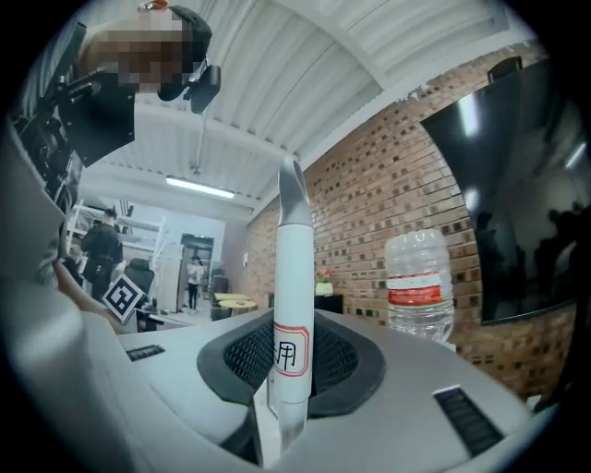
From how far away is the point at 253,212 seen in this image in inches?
148.56

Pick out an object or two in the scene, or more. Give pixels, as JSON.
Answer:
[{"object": "white tube-like handle", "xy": [293, 278]}]

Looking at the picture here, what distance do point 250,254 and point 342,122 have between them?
10.320 ft

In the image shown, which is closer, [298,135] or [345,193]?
[345,193]

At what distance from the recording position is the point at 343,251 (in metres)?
1.126

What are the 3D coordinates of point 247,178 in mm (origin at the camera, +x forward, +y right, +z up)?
(2867, -994, 1178)

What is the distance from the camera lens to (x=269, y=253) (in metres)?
2.355

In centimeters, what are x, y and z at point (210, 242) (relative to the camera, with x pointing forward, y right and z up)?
(400.2, -259.3, -33.3)

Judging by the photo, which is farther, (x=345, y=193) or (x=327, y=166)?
(x=327, y=166)

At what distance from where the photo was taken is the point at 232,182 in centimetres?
295.4

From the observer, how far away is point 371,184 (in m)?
1.002

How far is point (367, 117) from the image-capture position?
1074 millimetres

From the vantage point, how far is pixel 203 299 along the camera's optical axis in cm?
367.3

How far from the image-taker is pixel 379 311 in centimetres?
76.5

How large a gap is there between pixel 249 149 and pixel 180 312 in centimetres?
471.3

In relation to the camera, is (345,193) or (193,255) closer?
(345,193)

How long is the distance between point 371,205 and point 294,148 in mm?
1739

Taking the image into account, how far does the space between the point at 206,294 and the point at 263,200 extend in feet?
11.231
